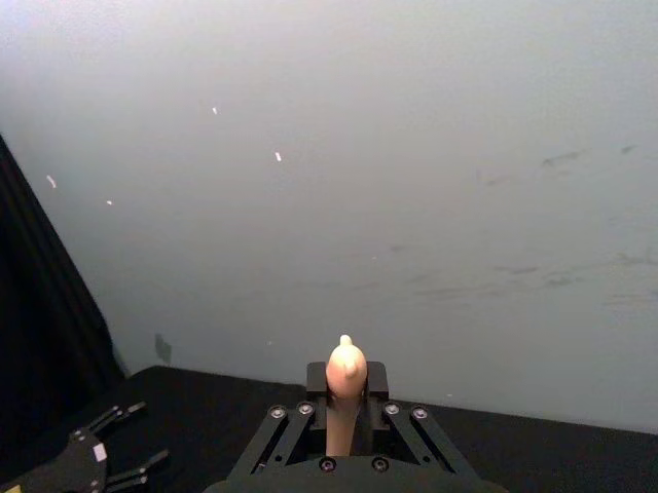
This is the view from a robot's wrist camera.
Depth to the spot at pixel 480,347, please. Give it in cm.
46.7 centimeters.
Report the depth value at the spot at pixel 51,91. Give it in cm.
72.6 centimeters.
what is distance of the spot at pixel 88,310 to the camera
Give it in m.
0.948 meters.
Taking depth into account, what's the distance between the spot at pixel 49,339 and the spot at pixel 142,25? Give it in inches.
29.4 inches.
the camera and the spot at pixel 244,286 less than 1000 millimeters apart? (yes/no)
Yes.
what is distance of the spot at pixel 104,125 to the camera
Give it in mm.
682 millimeters.
